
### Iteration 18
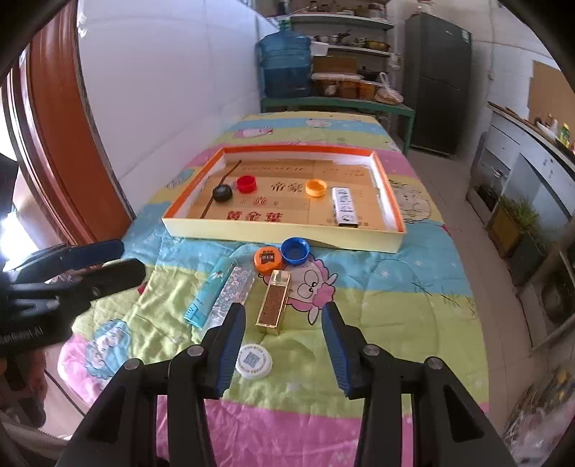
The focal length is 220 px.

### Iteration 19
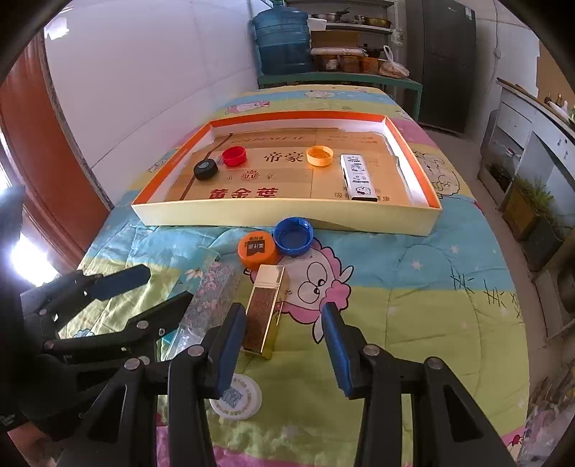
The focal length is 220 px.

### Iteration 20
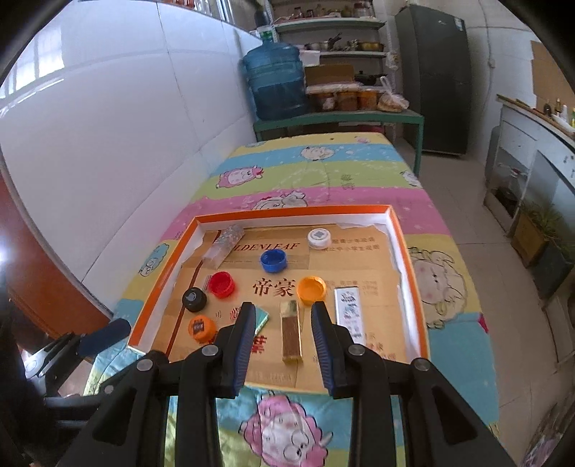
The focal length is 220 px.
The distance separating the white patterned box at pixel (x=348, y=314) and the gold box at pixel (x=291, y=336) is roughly 2 in.
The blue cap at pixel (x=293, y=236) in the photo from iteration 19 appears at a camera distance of 7 in.
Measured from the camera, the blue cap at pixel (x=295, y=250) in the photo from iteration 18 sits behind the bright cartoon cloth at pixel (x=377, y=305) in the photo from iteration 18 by 2 in.
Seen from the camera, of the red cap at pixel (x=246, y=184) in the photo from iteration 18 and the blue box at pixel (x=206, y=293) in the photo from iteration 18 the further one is the red cap.
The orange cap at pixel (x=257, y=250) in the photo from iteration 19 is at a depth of 6 in.
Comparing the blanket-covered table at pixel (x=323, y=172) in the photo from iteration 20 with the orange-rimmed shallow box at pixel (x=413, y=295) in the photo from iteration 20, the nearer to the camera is the orange-rimmed shallow box.
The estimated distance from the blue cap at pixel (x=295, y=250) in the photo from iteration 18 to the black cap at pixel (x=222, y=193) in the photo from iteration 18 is 6 in.
